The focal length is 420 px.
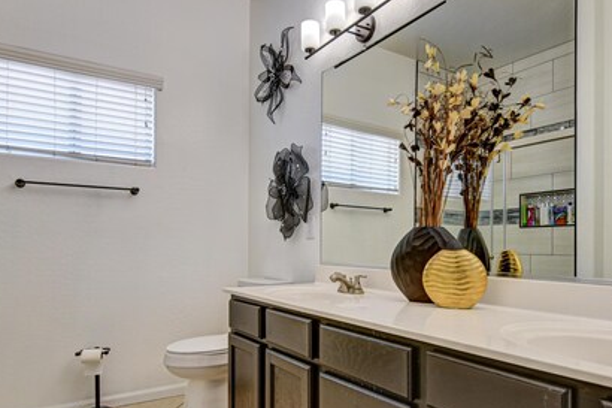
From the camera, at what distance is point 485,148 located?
1.51 m

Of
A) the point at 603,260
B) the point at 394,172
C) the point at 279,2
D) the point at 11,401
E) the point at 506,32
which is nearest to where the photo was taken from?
the point at 603,260

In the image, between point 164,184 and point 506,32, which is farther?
point 164,184

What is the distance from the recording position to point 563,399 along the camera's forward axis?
72 cm

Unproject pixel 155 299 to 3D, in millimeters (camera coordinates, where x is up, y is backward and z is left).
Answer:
(-635, -2823, 986)

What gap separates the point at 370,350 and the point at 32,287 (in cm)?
219

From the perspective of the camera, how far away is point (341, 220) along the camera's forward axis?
2.28 meters

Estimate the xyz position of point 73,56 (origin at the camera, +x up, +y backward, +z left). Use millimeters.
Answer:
(897, -2676, 1408)

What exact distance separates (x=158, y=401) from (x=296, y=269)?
4.10 ft

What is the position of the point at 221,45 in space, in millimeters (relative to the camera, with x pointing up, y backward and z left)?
(1158, -3180, 612)

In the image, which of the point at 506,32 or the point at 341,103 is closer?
the point at 506,32

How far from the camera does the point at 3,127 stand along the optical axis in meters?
2.48

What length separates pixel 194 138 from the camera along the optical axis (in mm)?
3038

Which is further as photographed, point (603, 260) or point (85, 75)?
point (85, 75)

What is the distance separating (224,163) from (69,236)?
1.10 m

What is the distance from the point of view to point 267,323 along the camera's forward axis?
1.71 m

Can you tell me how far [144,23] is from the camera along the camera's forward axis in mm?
2910

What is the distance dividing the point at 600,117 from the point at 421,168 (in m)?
0.65

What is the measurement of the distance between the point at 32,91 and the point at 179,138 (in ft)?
2.83

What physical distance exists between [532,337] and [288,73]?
7.25ft

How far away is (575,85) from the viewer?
127 cm

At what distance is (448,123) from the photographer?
1.58 m

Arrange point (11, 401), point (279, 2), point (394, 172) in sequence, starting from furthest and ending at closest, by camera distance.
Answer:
point (279, 2), point (11, 401), point (394, 172)
